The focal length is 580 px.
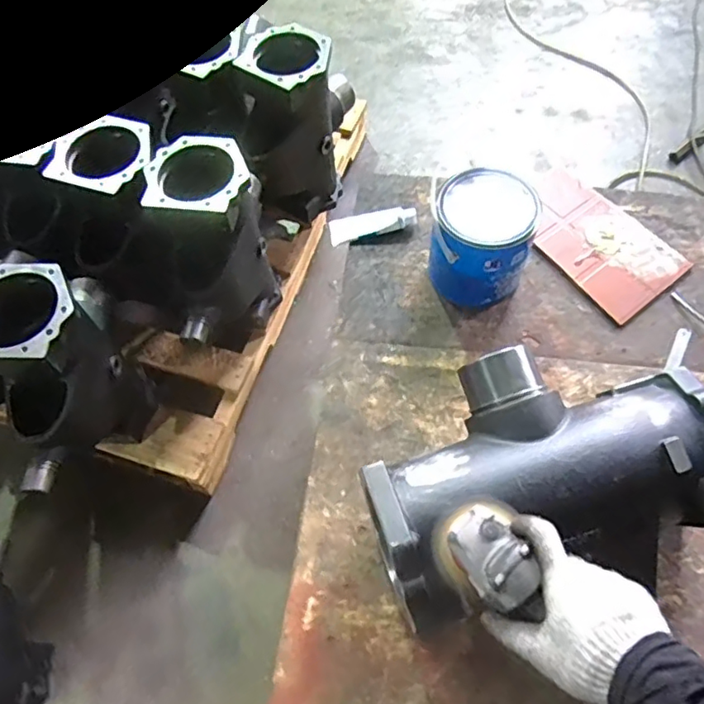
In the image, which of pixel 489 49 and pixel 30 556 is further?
pixel 489 49

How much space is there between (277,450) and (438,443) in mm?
644

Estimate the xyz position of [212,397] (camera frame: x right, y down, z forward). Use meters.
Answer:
(-0.336, 0.109, 1.406)

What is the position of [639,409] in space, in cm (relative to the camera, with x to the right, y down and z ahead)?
(33.7, 6.7, 68.4)

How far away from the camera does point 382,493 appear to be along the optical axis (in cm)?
65.3

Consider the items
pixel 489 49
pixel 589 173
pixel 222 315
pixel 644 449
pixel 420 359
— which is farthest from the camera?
pixel 489 49

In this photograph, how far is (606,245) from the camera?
100.2 cm

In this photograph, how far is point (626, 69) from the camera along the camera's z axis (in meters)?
2.166

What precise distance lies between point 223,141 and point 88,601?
0.989 meters

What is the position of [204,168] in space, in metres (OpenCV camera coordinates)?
(-0.273, -0.341, 1.079)

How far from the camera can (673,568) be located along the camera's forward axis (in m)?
0.769

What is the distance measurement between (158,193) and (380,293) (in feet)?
1.451

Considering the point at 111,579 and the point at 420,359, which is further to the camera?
the point at 111,579

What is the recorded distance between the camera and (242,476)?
1.344 metres

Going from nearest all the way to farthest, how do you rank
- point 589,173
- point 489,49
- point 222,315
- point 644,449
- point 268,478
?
point 644,449 < point 222,315 < point 268,478 < point 589,173 < point 489,49

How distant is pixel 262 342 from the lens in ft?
4.620

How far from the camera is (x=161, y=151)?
43.61 inches

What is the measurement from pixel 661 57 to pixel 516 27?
55.6 centimetres

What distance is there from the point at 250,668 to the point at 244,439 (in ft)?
1.587

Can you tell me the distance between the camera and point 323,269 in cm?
164.8

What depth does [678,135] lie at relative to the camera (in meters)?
1.899

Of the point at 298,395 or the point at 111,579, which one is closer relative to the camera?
the point at 111,579

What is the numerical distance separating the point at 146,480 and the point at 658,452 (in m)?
1.036
